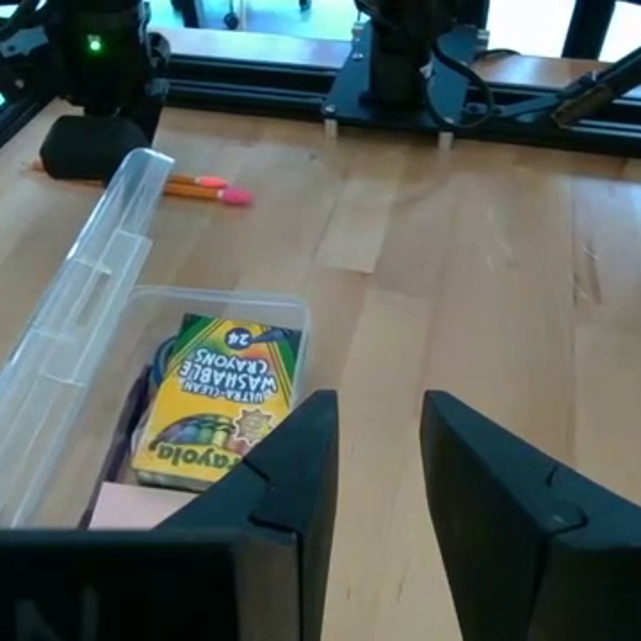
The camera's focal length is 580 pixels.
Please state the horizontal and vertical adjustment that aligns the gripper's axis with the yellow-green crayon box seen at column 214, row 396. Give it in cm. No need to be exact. You'd move 7cm to the left and 8cm down.
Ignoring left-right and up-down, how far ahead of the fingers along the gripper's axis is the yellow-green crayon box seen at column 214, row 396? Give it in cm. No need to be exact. Roughly 18cm ahead of the tips.
